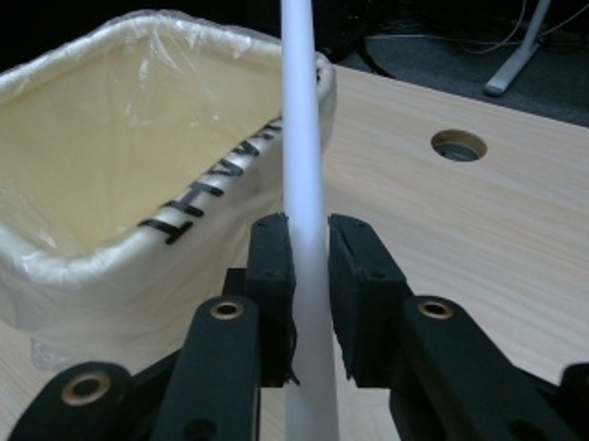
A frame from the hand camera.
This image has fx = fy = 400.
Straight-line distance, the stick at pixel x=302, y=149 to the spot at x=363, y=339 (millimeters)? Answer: 67 mm
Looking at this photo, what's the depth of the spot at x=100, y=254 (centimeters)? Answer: 11.8 cm
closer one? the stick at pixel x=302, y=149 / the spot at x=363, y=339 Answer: the spot at x=363, y=339
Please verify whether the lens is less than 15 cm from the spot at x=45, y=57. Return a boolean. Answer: false
